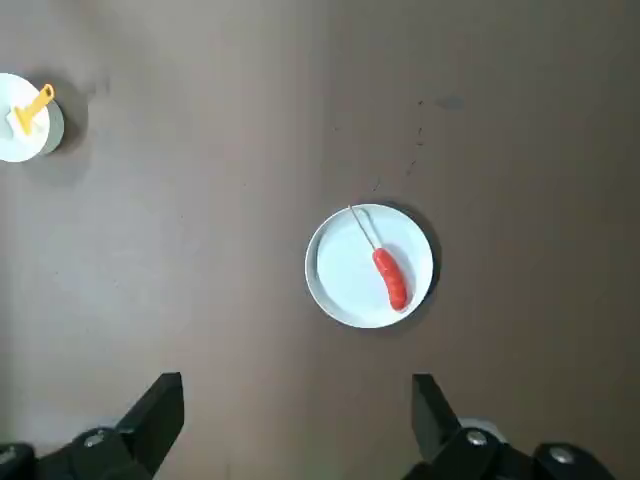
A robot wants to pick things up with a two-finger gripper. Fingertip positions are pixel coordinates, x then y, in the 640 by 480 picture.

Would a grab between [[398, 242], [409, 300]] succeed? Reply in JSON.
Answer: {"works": false, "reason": "too_narrow"}

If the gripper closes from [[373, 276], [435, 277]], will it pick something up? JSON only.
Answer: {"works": true}

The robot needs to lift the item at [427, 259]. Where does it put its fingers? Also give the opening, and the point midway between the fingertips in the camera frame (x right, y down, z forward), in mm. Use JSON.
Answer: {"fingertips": [[371, 265], [434, 256]], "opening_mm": 90, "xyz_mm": [118, 28, 562]}

